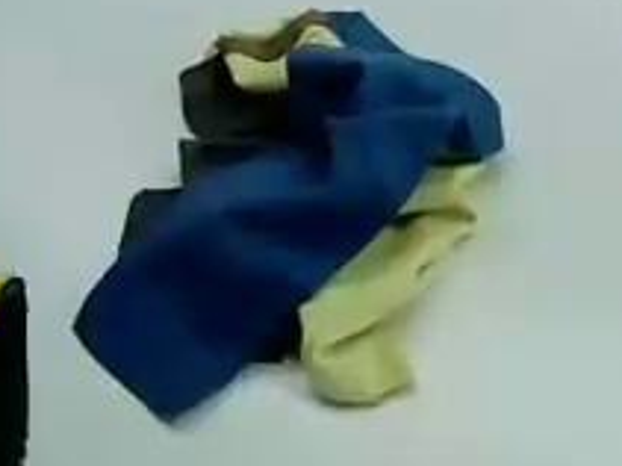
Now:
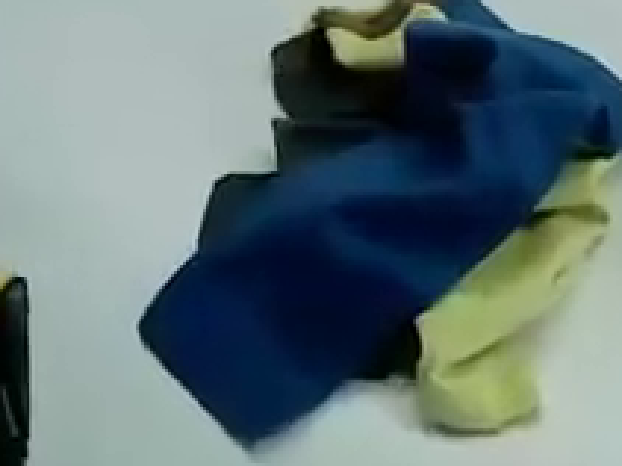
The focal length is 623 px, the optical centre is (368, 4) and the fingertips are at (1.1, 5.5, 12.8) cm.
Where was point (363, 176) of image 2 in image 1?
[254, 186]
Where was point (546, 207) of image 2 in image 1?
[412, 209]
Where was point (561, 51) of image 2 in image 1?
[430, 68]
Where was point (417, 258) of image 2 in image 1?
[302, 256]
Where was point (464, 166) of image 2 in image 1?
[332, 174]
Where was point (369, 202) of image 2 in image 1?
[261, 208]
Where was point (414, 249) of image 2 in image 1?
[300, 248]
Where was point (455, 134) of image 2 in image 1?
[325, 146]
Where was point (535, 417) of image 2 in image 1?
[408, 390]
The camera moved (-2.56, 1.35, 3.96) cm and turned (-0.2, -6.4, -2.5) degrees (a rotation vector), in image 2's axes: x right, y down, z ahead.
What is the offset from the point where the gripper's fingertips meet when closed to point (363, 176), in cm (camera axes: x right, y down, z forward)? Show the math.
In image 1: (254, 186)
Lens distortion: too large to triangulate
Depth ≈ 25.2 cm
Right of the camera = (x - centre x) * depth / focal length = (363 - 368) * 25.2 / 623 = -0.2 cm
Down from the camera = (y - centre y) * depth / focal length = (176 - 4) * 25.2 / 623 = 7.0 cm
Offset = (right, down, depth) - fingertips = (-0.2, 7.0, 25.2) - (1.1, 5.5, 12.8) = (-1.3, 1.5, 12.4) cm
If I closed now, would that point be between the fingertips? no
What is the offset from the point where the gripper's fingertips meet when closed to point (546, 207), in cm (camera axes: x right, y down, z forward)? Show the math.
In image 1: (412, 209)
Lens distortion: too large to triangulate
Depth ≈ 25.8 cm
Right of the camera ≈ 7.9 cm
Down from the camera ≈ 9.0 cm
Offset = (right, down, depth) - fingertips = (7.9, 9.0, 25.8) - (1.1, 5.5, 12.8) = (6.8, 3.5, 13.0) cm
If I closed now, would that point be between the fingertips? no
